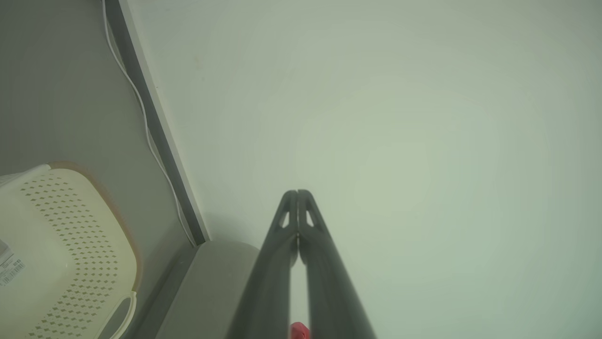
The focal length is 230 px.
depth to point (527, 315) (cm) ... 110.4
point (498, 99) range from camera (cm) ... 64.7
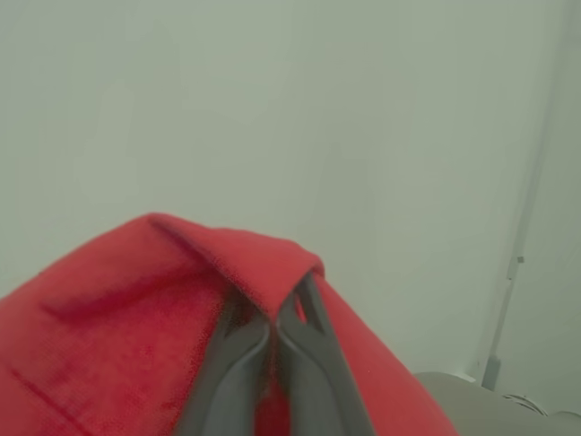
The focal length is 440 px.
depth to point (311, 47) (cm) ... 66.7
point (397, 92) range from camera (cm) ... 76.1
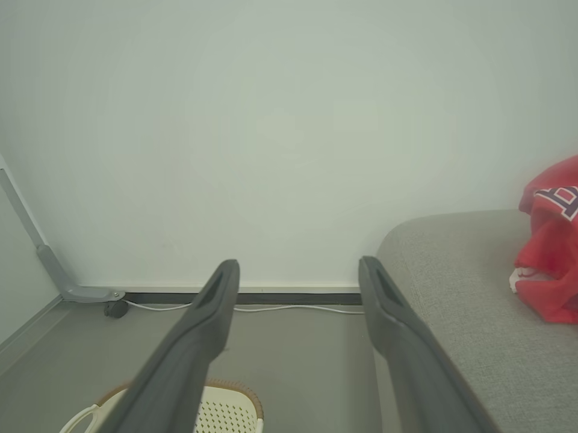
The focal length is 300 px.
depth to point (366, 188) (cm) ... 72.2
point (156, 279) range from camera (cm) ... 94.3
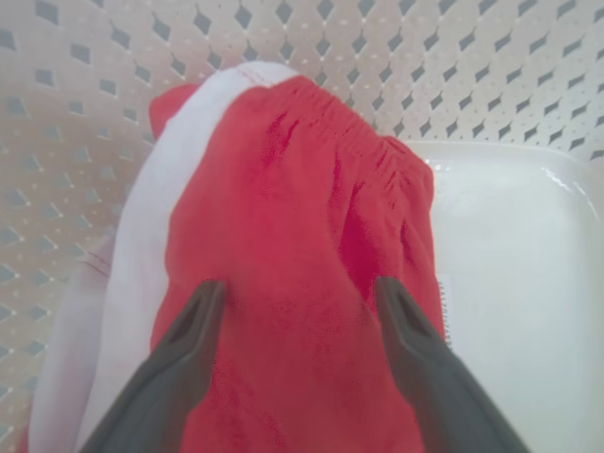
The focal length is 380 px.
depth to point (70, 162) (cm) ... 17.6
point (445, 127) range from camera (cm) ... 20.8
